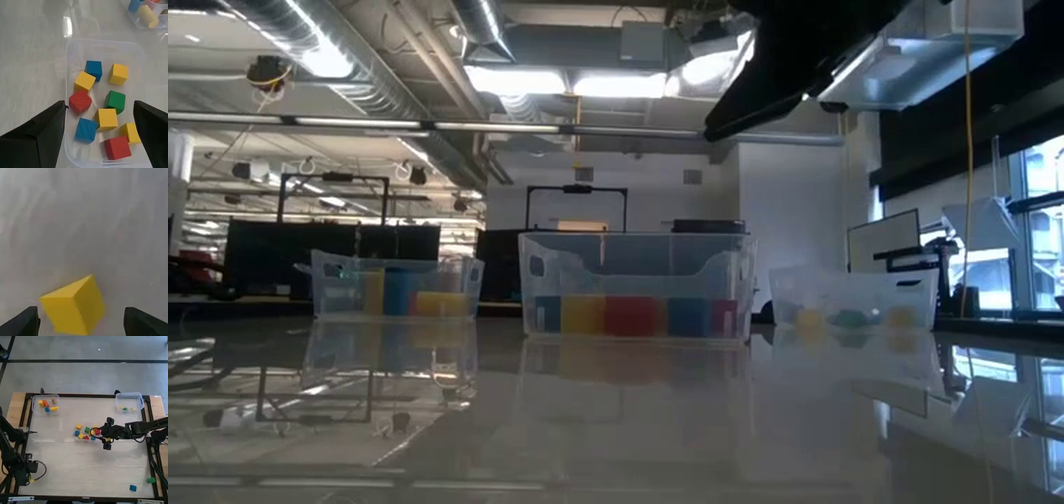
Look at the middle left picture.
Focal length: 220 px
depth at the yellow cube at 74,307	132 mm
the yellow cube at 74,307 - width	39 mm
